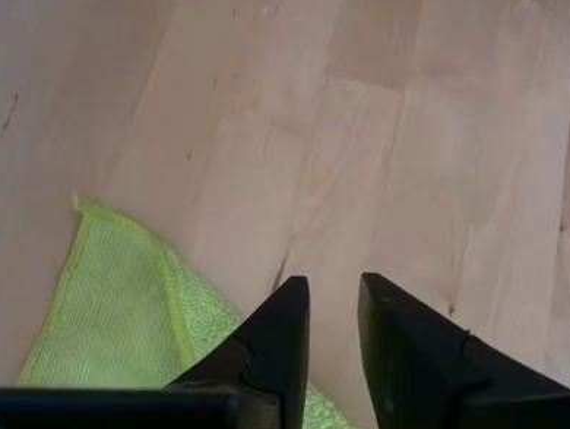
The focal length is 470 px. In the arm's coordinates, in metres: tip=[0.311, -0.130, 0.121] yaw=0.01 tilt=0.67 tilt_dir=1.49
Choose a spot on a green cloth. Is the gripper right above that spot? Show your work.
Green cloth: at (141, 316)
Spot straight below the gripper: (284, 339)
Error right in the picture ≈ -0.069 m
Error up in the picture ≈ 0.010 m
Picture right, in the arm's axes = (cos(yaw), sin(yaw)) = (cos(0.01), sin(0.01)) = (1.000, 0.010)
Picture up, in the arm's axes = (-sin(yaw), cos(yaw)) = (-0.010, 1.000)
Move = error right × picture right + error up × picture up = -0.069 × (1.000, 0.010) + 0.010 × (-0.010, 1.000) = (-0.069, 0.009) m
Goal = tip + move = (0.311, -0.130) + (-0.069, 0.009) = (0.242, -0.121) m
Distance to move = √((-0.069)² + 0.009²) = 0.070 m
Lined up (within 0.02 m)? 0.070 ≥ 0.02, so no
